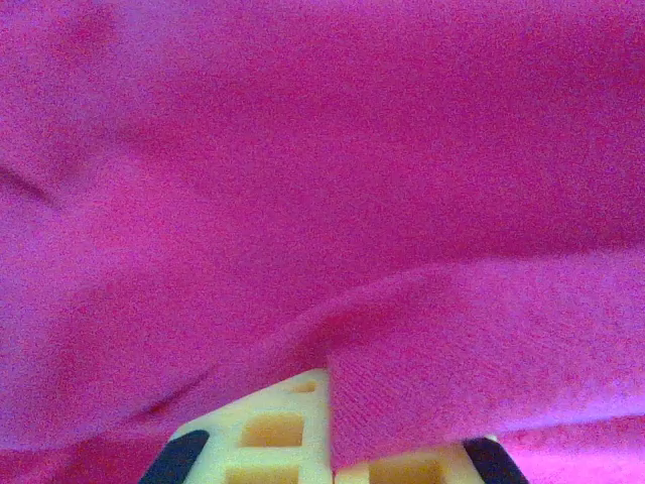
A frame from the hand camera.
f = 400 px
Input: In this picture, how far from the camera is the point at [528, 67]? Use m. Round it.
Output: 0.13 m.
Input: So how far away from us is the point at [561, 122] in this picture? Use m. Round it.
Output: 0.13 m.
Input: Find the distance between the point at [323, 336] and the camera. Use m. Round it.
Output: 0.09 m.
